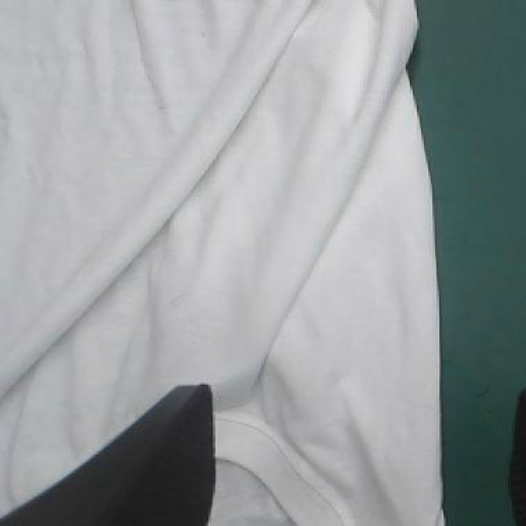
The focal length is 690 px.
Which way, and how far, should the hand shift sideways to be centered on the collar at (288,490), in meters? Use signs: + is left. 0.035
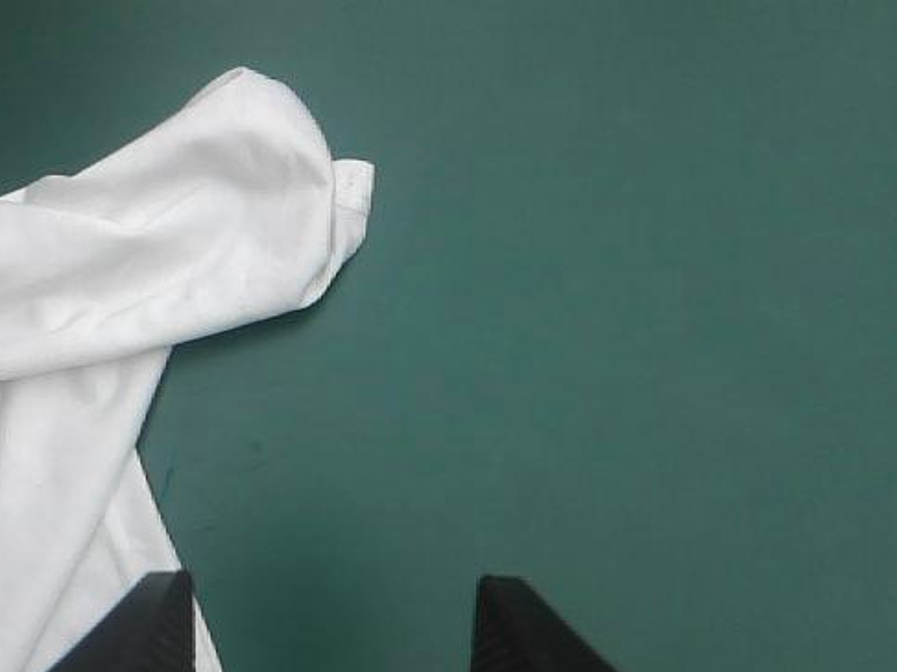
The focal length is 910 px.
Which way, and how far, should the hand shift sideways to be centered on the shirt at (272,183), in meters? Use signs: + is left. 0.024
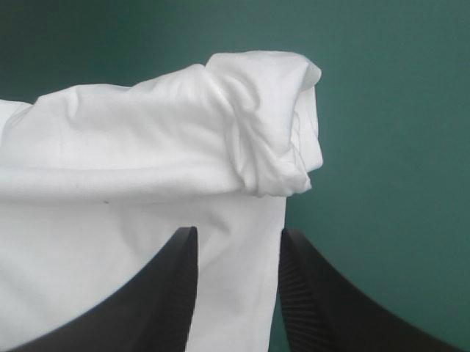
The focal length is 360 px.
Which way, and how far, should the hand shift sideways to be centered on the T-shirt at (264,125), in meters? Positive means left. -0.012
